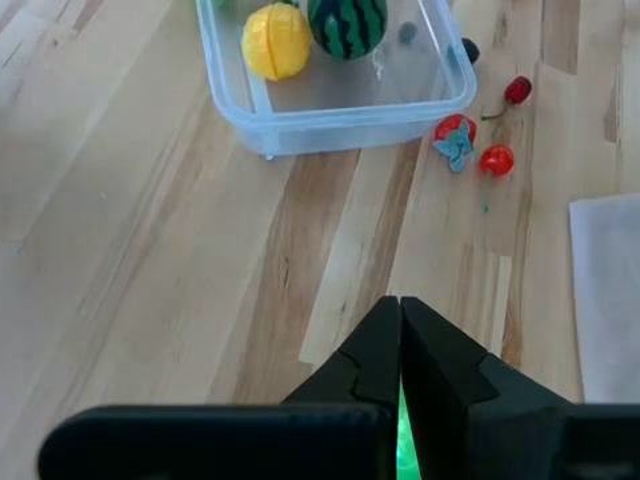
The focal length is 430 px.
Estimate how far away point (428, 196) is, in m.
0.323
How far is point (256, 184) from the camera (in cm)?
29.5
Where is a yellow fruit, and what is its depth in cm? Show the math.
Location: (276, 34)
Endpoints: (243, 41), (310, 41)
Size in pixels = 310 - 243 = 67 px
True size ≈ 4.8 cm
Depth = focal length × true size / size in pixels = 430 × 4.8 / 67 = 30.8 cm
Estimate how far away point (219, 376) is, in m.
0.249
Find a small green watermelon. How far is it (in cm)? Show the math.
Location: (347, 22)
Endpoints: (311, 30), (384, 30)
Size in pixels = 384 - 311 = 73 px
True size ≈ 5.2 cm
Depth = focal length × true size / size in pixels = 430 × 5.2 / 73 = 30.6 cm
